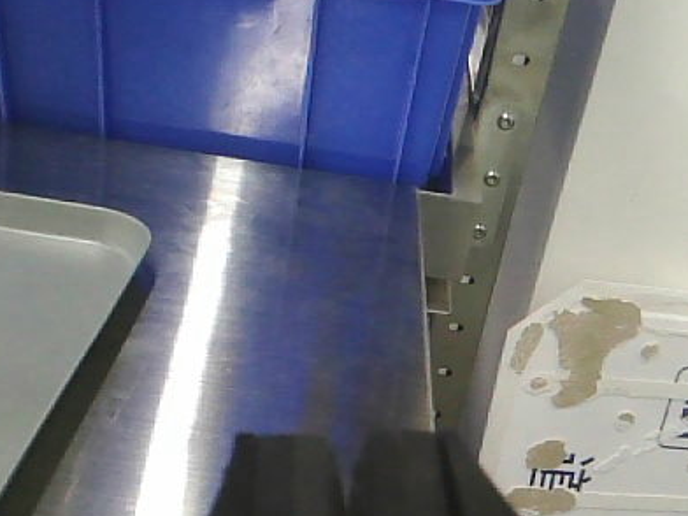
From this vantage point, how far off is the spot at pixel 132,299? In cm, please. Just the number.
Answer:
40.5
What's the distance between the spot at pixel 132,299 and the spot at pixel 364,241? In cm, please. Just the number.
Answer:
14.6
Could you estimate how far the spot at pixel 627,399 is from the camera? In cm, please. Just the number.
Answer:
87.8
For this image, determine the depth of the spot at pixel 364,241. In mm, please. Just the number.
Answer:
496
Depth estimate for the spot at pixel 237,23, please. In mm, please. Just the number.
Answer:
545
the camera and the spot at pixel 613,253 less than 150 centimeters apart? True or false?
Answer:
true
